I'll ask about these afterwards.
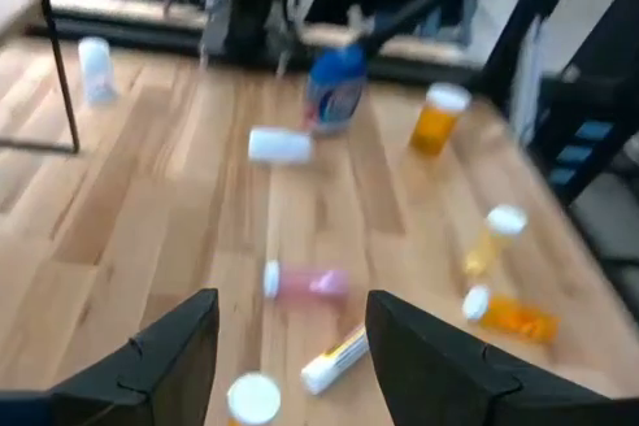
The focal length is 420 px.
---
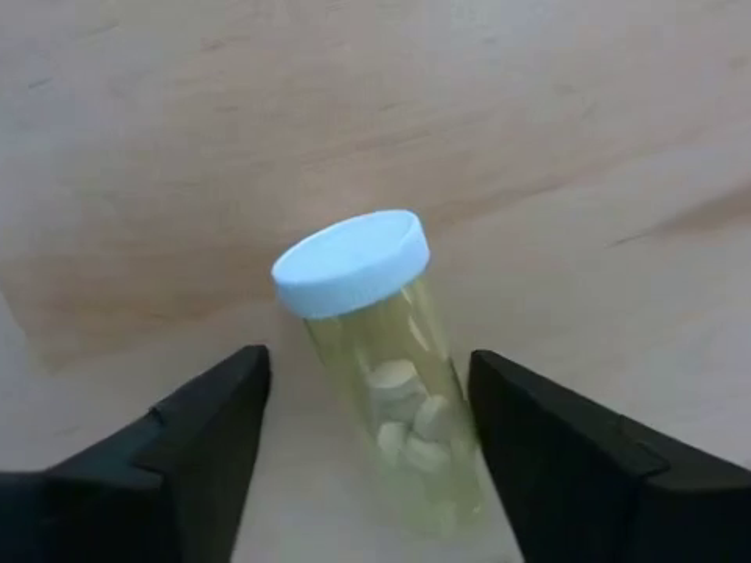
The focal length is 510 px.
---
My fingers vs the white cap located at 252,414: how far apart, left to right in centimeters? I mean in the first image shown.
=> Left by 1.5 cm.
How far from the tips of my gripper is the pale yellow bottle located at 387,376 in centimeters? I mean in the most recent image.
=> About 1.6 cm.
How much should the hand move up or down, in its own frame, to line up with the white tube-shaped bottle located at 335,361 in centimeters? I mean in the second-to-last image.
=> Down by 11.8 cm.
